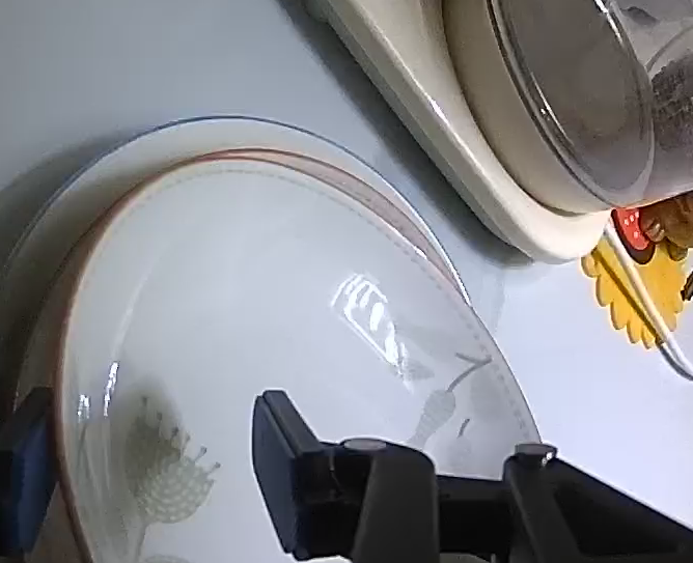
Give the depth of the point at (351,146) relative to the camera. [centimeters] -> 33.4 cm, roughly.
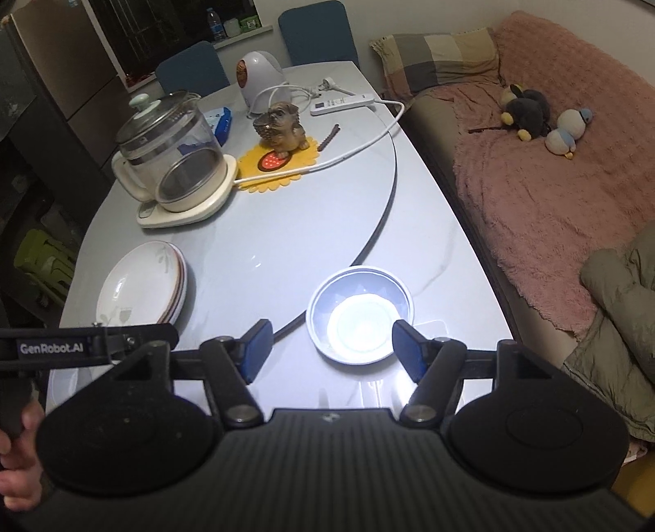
Give the depth of the point at (193,82) relative to the camera. [centimeters] -> 132.2 cm, roughly.
